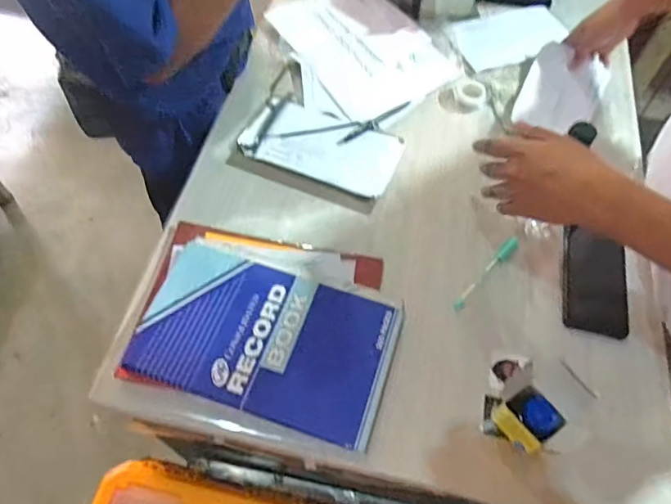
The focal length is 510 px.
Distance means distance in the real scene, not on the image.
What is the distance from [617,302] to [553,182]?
0.841 ft

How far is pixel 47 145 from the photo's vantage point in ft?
5.873

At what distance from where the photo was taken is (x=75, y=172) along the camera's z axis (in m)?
1.749

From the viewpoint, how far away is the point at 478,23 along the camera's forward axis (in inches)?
36.85

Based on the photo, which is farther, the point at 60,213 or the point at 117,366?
the point at 60,213

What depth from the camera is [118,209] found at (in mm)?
1695

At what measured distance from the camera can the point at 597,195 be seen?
46.5cm

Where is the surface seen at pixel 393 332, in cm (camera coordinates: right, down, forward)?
(6.8, 9.5, 59.9)

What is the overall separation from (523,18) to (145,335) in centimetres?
84.0

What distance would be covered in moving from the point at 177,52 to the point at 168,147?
0.210m

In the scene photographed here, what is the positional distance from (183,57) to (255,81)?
219 mm

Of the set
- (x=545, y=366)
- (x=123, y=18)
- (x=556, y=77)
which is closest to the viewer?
(x=123, y=18)

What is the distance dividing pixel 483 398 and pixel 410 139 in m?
0.393

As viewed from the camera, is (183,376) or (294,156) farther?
(294,156)

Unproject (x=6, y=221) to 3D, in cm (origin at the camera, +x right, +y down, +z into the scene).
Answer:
(-102.9, -9.6, 159.4)

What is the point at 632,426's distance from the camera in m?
0.578

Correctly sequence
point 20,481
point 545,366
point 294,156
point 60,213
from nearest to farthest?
point 545,366
point 294,156
point 20,481
point 60,213

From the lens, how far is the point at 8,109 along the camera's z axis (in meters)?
1.849

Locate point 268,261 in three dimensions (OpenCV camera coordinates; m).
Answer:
(-0.083, 0.012, 0.637)

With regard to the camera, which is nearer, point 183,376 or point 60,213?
point 183,376

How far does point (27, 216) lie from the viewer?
1.621 m

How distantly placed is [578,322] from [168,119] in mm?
633

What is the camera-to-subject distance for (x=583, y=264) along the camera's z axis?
26.52 inches
